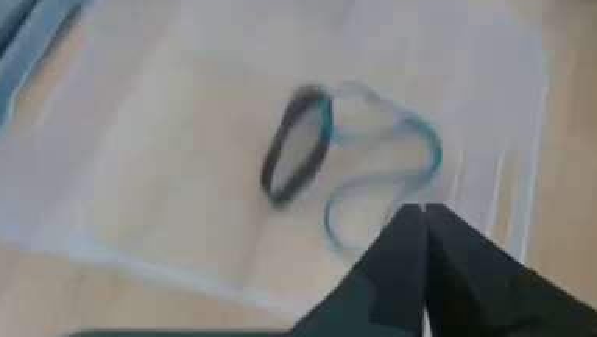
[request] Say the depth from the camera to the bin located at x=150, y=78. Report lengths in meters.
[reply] 0.280
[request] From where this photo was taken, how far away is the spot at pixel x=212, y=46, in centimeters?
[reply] 28.7
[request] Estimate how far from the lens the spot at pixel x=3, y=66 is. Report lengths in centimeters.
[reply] 28.2
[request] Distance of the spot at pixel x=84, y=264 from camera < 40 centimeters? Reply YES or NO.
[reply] YES
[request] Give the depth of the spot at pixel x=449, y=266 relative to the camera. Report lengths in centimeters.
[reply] 7.7
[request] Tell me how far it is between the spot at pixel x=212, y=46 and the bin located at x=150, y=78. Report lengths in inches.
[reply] 1.5
